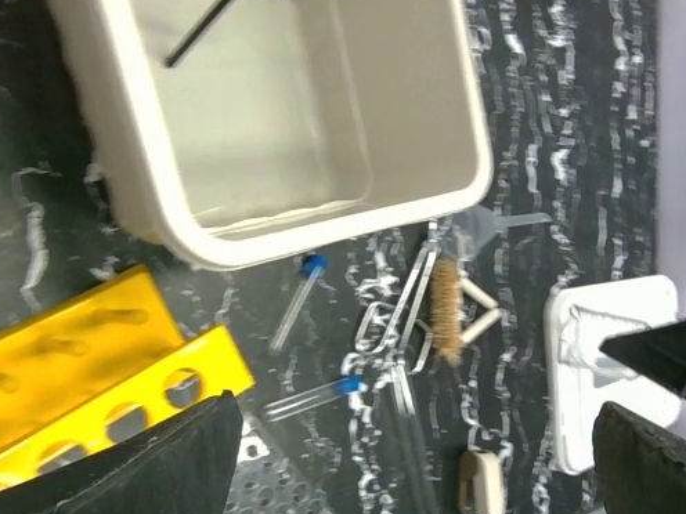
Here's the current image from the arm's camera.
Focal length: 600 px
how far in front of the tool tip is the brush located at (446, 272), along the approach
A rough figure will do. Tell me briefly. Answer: About 0.30 m.
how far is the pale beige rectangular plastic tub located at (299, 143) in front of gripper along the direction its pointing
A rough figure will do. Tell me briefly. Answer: Still 0.31 m.
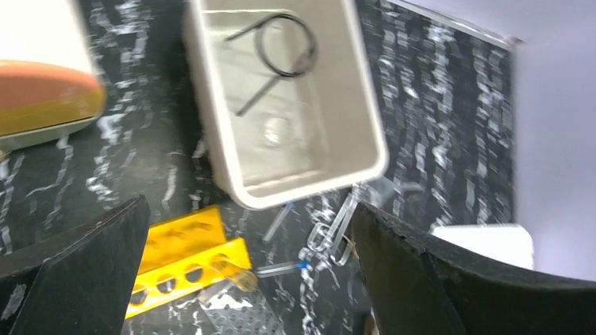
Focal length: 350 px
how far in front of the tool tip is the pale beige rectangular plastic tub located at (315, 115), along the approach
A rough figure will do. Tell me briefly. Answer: About 0.32 m.
